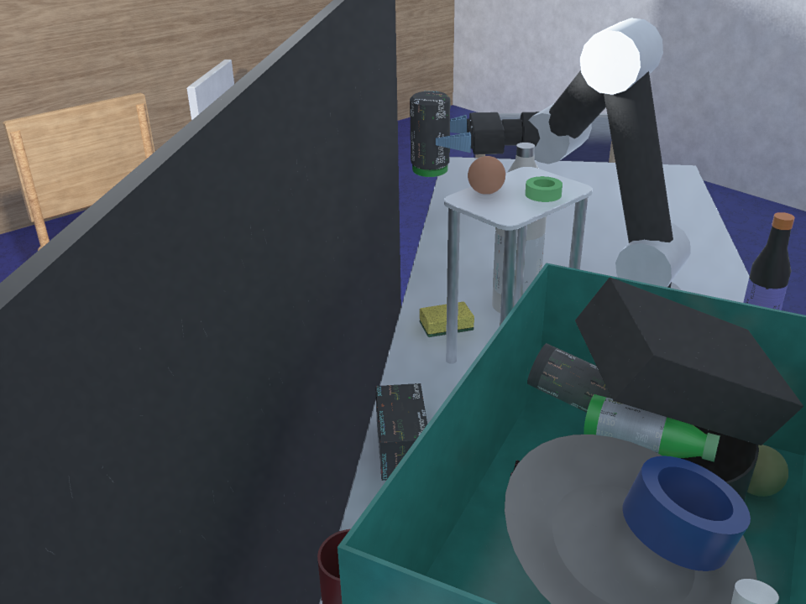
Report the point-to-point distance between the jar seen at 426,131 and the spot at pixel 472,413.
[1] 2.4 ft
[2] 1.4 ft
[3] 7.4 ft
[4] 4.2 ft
[1]
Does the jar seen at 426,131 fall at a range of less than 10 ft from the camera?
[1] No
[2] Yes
[2]
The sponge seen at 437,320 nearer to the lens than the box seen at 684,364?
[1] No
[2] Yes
[1]
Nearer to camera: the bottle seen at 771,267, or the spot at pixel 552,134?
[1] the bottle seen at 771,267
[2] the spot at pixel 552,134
[1]
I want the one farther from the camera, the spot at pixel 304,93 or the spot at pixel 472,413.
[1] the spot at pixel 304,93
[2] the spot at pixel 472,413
[1]
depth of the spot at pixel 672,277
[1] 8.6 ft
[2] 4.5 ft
[2]
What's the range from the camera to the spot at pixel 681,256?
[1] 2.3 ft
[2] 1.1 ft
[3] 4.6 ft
[3]
